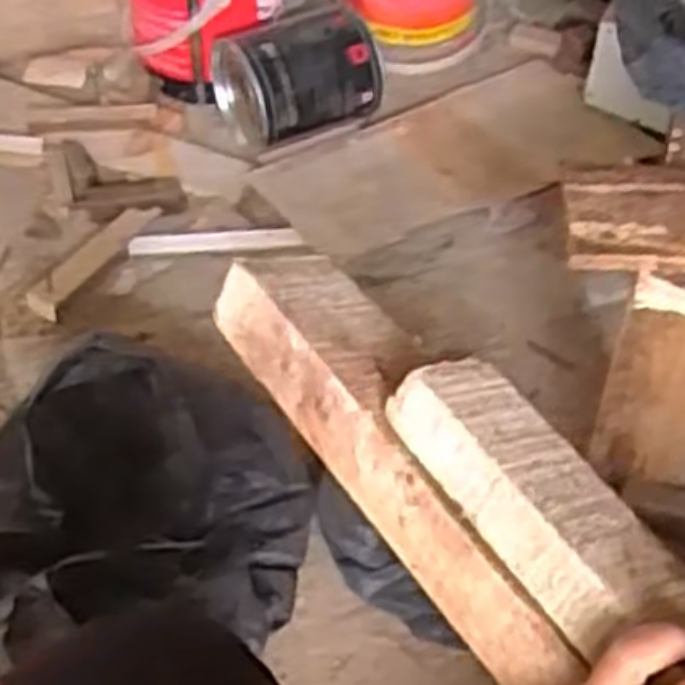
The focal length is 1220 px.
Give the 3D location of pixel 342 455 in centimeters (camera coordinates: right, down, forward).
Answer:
(0.0, 5.4, 59.5)

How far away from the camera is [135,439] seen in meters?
0.839

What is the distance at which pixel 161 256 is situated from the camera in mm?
1031

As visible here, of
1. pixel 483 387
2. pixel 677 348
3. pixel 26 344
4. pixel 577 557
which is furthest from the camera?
pixel 26 344

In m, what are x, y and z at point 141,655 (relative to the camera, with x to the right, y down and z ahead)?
(-0.092, 0.142, 0.567)

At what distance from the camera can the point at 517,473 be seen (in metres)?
0.531

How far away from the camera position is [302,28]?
1.093 meters

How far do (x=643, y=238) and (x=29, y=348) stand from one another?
497mm

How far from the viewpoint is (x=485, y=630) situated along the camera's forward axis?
0.534m

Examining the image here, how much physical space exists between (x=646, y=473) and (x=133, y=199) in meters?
0.485

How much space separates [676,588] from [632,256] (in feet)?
0.878

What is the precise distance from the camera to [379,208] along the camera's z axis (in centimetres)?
106.1

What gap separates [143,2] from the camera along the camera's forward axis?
1.125 meters

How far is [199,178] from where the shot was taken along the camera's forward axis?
42.91 inches

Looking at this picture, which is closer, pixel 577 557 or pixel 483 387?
pixel 577 557

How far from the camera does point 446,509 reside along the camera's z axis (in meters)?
0.550

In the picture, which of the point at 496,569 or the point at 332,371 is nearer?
the point at 496,569

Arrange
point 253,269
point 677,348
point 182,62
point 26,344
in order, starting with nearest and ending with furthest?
point 253,269 < point 677,348 < point 26,344 < point 182,62

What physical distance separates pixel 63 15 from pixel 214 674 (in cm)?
82.3

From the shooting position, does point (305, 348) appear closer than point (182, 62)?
Yes

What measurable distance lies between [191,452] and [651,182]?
352mm

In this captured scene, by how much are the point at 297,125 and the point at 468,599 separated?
2.111ft

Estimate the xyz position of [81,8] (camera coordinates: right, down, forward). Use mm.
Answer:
(-262, -335, 1199)
